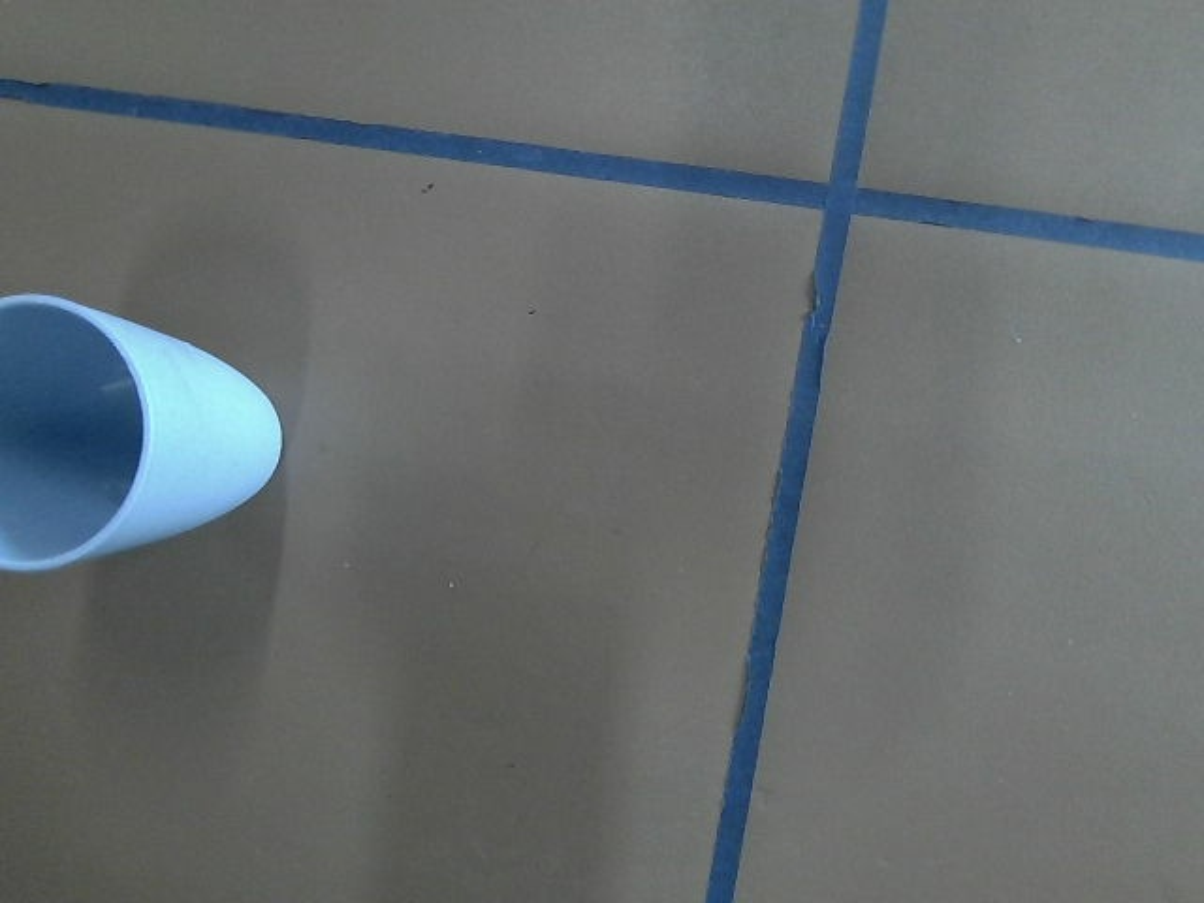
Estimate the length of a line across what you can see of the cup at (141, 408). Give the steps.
Physical size ~ 6.6 cm
Endpoints: (141, 326), (141, 544)
Size in pixels = 544 - 326 = 218 px
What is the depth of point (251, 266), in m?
0.35
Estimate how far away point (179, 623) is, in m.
0.35
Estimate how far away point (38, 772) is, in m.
0.36
